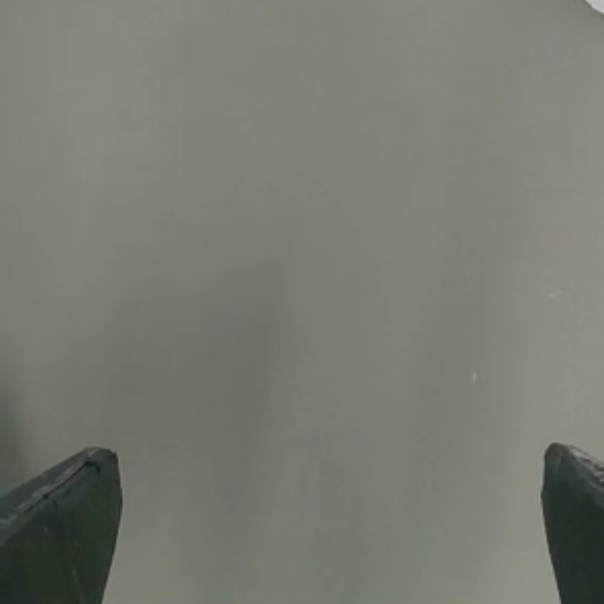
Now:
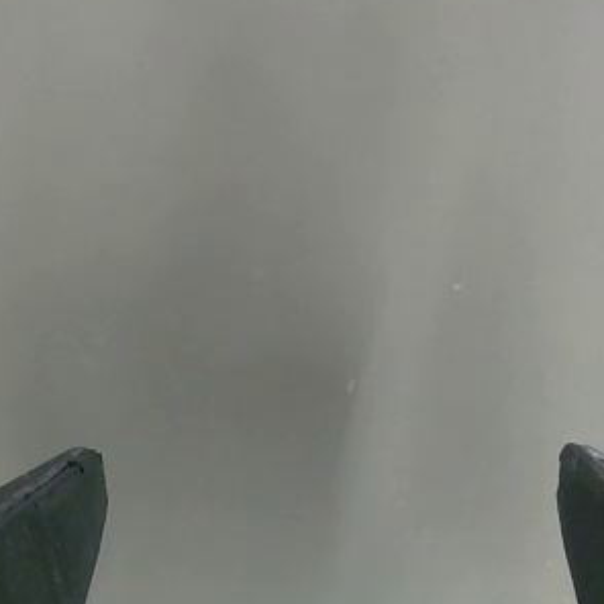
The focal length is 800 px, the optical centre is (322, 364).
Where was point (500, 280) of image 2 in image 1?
[586, 287]
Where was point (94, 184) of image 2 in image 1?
[265, 233]
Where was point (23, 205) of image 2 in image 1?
[213, 252]
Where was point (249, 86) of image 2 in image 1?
[378, 151]
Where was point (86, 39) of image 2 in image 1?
[253, 125]
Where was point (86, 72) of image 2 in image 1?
[254, 149]
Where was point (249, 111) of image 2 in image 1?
[380, 169]
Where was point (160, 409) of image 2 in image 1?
[325, 403]
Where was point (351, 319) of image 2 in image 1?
[470, 325]
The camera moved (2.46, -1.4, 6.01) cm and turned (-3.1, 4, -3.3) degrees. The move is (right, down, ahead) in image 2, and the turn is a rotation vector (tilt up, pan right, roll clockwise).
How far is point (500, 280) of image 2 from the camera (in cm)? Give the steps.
Same point in image 1: (586, 287)
Lens distortion: small
Corrected for the turn = (586, 287) rotated by (3.1, -4, 3.3) degrees = (532, 259)
Parallax in x = 532 - 500 = 32 px
Pixels from centre = 532 - 322 = 210 px
Depth = (focal length * move right - pixels from centre * move ahead) / parallax = (800 * 2.46 - 210 * 6.01) / 32 = (1968 - 1262.1) / 32 = 705.9 / 32 = 22.1 cm
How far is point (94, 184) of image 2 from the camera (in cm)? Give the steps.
Same point in image 1: (265, 233)
Lens distortion: small
Corrected for the turn = (265, 233) rotated by (3.1, -4, 3.3) degrees = (217, 182)
Parallax in x = 217 - 94 = 123 px
Pixels from centre = 217 - 322 = -105 px
Depth = (focal length * move right - pixels from centre * move ahead) / parallax = (800 * 2.46 - (-105) * 6.01) / 123 = (1968 - (-631.05)) / 123 = 2599.05 / 123 = 21.1 cm
